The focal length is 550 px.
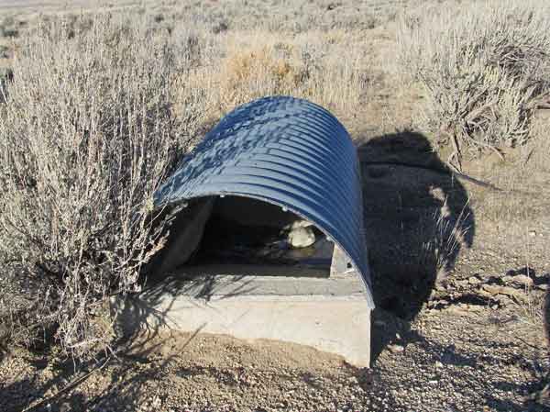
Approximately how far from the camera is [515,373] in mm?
4211

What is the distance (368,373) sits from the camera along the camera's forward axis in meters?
4.18

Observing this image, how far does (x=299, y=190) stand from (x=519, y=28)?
8264 mm

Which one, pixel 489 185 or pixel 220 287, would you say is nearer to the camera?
pixel 220 287

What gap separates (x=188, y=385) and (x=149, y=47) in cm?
508

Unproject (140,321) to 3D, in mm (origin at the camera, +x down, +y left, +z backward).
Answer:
(945, 1099, -4539)

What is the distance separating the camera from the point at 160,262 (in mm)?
5148

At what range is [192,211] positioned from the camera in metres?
6.17

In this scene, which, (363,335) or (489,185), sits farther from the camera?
(489,185)

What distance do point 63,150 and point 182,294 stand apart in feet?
4.70

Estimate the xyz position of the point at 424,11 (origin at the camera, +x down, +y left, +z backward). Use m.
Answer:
(-5.80, -4.47, -16.55)

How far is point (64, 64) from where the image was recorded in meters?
4.91

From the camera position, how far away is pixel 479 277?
579 cm

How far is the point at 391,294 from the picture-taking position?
5617mm

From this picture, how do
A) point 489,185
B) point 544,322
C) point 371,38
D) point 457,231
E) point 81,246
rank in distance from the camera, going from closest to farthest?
point 81,246, point 544,322, point 457,231, point 489,185, point 371,38

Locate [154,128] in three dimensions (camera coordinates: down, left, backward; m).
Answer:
(-0.75, 1.18, -5.43)

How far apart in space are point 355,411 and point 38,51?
14.0 feet

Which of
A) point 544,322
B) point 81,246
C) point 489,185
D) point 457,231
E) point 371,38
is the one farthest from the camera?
point 371,38

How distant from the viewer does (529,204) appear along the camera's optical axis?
7363 millimetres

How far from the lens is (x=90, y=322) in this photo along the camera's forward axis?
14.8 feet

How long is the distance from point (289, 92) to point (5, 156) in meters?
8.03

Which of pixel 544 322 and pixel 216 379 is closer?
pixel 216 379

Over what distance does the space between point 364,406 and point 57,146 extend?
9.63 ft
